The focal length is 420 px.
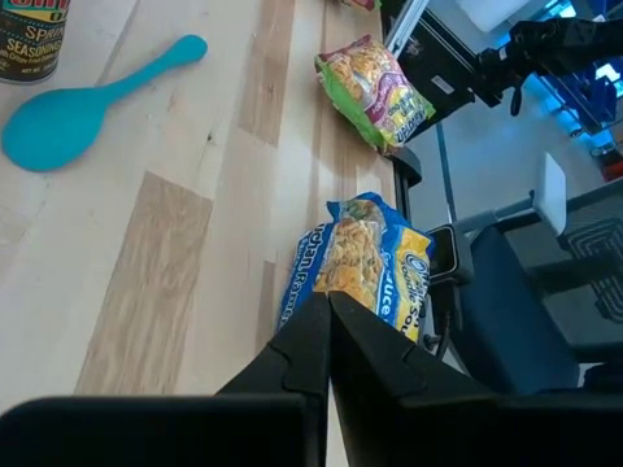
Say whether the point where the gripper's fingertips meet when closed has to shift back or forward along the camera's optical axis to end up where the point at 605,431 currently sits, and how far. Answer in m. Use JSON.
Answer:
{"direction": "back", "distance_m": 0.073}

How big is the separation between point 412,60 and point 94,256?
2.019ft

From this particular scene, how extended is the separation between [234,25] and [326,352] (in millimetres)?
361

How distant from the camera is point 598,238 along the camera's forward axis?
3.856ft

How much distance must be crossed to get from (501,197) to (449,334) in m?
2.97

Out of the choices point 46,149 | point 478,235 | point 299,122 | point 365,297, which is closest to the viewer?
point 46,149

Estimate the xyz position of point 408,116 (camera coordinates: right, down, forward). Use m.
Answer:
(0.097, -0.118, 0.427)

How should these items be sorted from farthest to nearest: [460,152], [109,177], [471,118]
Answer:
[471,118]
[460,152]
[109,177]

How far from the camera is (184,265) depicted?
241 mm

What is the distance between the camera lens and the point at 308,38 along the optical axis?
43.6 centimetres

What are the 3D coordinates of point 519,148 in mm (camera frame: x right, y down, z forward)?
(1829, -747, 3763)

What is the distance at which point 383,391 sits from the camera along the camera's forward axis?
6.3 cm

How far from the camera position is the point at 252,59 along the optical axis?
36.0cm

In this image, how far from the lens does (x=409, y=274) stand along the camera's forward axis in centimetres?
30.4

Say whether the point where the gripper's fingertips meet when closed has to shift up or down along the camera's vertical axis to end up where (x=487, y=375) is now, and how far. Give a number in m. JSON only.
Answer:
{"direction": "down", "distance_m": 0.304}

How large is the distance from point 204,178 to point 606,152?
18.299 feet

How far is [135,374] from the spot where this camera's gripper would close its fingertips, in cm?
13.7

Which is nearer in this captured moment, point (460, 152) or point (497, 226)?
point (497, 226)

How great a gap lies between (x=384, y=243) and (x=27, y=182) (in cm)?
22.0

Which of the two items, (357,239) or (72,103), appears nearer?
(72,103)

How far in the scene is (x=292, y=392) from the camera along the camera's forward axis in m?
0.06

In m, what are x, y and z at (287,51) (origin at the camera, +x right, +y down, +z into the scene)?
(-0.023, -0.173, 0.400)

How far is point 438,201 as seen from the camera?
238.9cm

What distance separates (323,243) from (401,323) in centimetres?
7.3

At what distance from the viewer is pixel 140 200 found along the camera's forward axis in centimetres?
23.9

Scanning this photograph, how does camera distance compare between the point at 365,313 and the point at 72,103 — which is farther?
the point at 72,103

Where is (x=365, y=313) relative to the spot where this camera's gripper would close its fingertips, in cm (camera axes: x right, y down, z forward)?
(0.6, -0.3, -1.8)
